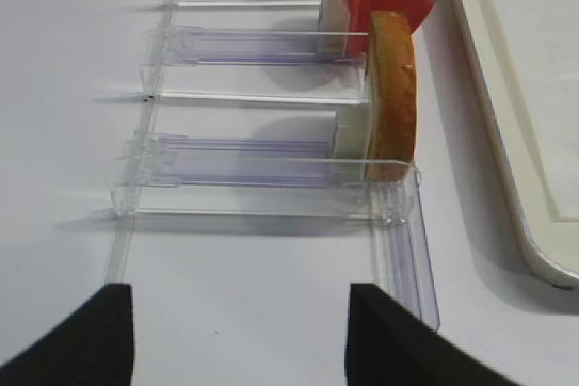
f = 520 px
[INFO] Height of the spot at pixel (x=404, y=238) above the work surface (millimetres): 0
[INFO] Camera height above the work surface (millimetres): 278
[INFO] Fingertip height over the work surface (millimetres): 162
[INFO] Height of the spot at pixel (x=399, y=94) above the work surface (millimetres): 88
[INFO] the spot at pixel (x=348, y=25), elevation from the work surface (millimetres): 38
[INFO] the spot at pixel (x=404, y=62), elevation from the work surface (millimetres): 95
